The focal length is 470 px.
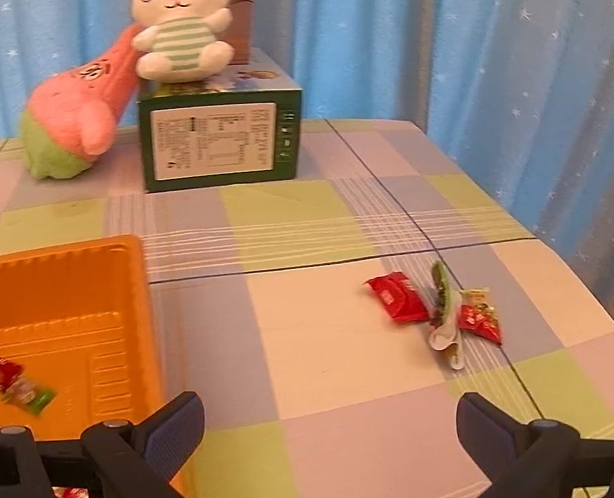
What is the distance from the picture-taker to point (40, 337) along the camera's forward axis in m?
0.375

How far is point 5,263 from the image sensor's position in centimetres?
35.7

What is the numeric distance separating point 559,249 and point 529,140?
1.312 feet

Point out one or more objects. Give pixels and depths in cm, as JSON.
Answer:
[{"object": "green box", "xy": [221, 139], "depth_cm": 57.2}, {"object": "pink plush", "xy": [76, 117], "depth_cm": 54.9}, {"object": "white bunny toy", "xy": [180, 22], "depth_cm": 50.8}, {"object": "orange tray", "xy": [41, 277], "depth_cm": 37.5}]

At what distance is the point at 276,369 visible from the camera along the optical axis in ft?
1.250

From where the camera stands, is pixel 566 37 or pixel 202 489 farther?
pixel 566 37

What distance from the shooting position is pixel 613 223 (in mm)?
1044

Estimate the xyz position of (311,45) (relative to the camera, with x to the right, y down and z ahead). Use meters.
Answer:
(0.005, -0.399, 0.863)

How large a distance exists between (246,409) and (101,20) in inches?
33.09

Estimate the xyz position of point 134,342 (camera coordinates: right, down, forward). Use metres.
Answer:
(-0.131, 0.069, 0.335)

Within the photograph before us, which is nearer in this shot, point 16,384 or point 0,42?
point 16,384

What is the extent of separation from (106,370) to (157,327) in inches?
2.57

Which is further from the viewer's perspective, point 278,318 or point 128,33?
point 128,33

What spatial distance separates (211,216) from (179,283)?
12.1cm

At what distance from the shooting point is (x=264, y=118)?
0.572 metres

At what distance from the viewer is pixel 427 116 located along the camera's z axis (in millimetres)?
851

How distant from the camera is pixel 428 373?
15.25 inches

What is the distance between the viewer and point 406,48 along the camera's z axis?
2.648 ft
